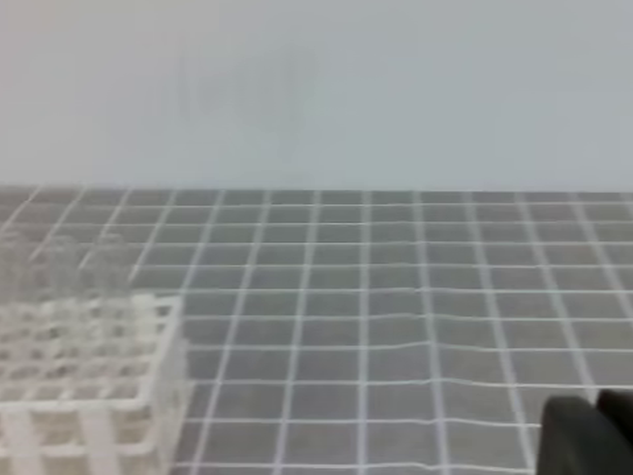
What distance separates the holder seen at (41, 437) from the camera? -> About 40.4 centimeters
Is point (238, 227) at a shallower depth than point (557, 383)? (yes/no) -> No
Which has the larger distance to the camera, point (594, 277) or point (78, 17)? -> Point (78, 17)
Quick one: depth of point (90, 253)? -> About 68.4 centimeters
